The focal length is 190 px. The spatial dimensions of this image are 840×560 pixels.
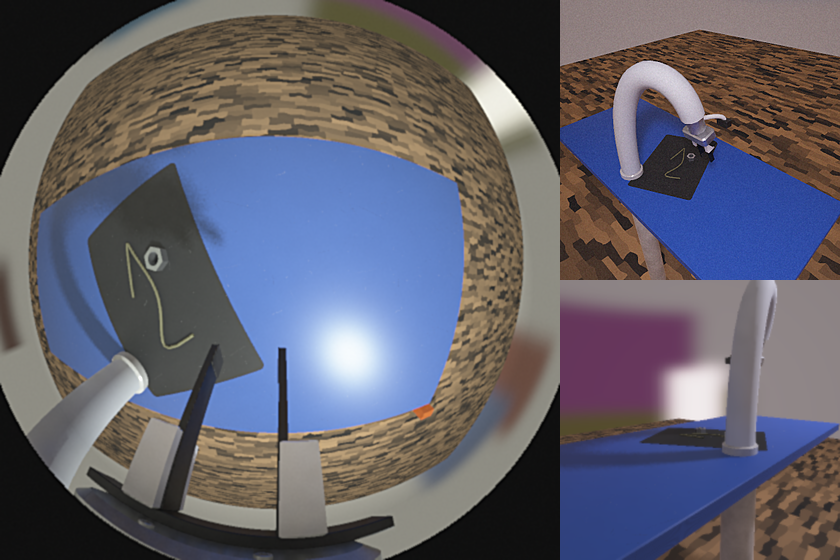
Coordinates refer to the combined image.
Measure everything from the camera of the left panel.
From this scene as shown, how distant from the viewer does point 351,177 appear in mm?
231

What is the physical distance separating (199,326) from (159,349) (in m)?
0.10

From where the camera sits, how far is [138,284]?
0.24 meters

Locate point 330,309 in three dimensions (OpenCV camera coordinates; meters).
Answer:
(0.070, 0.041, 0.249)

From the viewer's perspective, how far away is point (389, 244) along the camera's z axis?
9.51 inches

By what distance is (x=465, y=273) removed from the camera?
111.4cm

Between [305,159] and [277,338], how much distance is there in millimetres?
261

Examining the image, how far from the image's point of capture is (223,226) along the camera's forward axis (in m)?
0.24

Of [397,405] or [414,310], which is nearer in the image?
[414,310]

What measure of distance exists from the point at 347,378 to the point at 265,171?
1.123 feet

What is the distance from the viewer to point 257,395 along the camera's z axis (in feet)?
0.86

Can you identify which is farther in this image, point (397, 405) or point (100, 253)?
point (397, 405)

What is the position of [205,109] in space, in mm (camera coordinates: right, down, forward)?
(-602, -1377, 958)

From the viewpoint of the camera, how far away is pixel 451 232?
24.0cm

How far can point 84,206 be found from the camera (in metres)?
0.22

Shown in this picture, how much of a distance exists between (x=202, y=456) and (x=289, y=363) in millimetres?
2307

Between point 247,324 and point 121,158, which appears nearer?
point 247,324
